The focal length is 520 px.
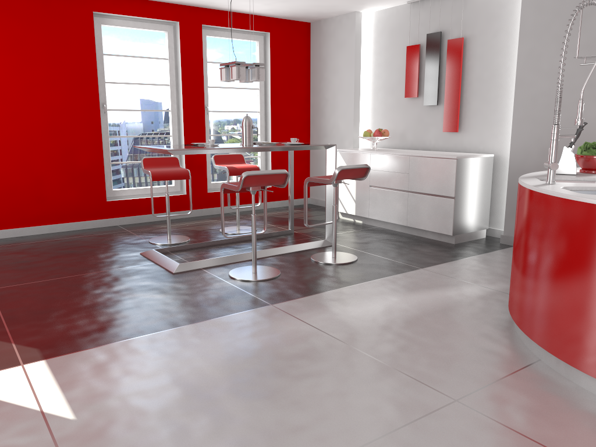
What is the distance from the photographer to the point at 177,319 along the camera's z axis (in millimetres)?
3212

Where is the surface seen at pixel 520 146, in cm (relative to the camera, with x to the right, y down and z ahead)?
(214, -74, 497)

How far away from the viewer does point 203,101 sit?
6572 millimetres

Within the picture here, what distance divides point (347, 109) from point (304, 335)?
454 centimetres

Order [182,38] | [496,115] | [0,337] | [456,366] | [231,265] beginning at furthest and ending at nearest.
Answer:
[182,38]
[496,115]
[231,265]
[0,337]
[456,366]

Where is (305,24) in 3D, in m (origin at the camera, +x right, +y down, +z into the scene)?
(0.11, -2.81, 7.29)

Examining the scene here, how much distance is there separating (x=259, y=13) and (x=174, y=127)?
1.86 meters

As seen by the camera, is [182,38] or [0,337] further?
[182,38]

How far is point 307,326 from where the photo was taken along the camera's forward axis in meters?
3.10

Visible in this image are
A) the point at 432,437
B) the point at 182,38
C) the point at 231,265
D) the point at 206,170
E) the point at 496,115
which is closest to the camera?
the point at 432,437

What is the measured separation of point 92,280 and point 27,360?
138 cm

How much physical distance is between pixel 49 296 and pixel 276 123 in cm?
435

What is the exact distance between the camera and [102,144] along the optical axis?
5.93 meters

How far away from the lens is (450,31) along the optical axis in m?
5.71

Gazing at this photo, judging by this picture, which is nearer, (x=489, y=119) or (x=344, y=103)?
(x=489, y=119)

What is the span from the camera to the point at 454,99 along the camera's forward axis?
5.69 m

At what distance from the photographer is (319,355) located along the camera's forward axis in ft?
8.91

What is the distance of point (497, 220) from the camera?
5.50 m

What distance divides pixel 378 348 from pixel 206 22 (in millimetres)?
5074

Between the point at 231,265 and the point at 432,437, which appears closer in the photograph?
the point at 432,437

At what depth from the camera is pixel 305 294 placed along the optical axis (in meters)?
3.68

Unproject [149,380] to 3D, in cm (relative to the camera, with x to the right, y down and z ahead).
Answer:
(-71, 75, 246)

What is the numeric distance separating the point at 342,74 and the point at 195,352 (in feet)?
16.7
